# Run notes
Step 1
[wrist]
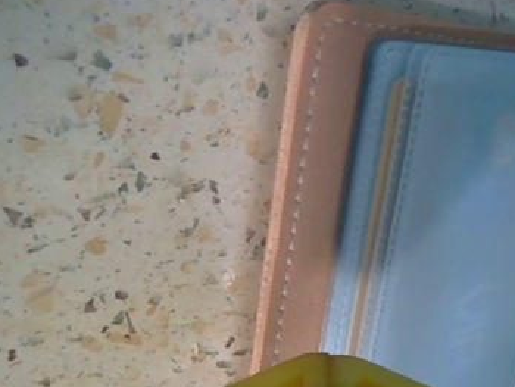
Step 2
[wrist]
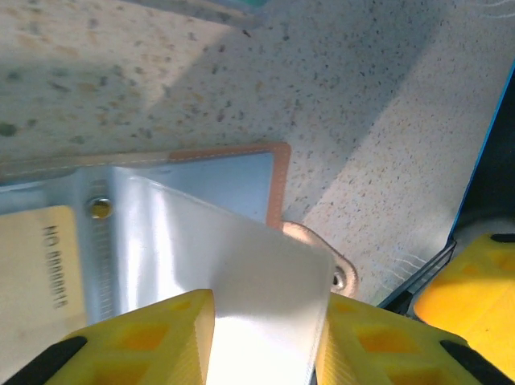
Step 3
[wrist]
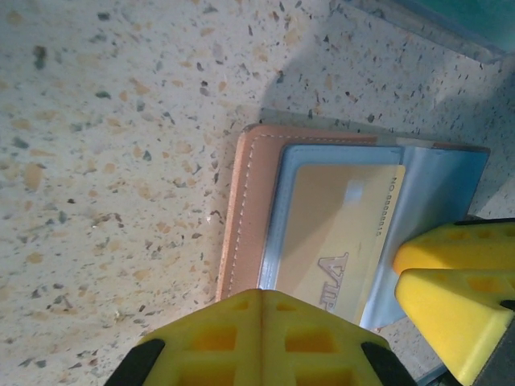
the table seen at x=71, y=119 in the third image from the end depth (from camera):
0.080 meters
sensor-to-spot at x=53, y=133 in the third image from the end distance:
0.080 meters
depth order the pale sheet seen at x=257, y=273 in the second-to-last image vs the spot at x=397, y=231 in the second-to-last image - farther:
the spot at x=397, y=231 in the second-to-last image
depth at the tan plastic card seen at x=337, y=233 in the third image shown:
0.117 meters
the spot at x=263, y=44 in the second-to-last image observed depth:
0.116 meters
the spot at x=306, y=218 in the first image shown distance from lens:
0.099 meters
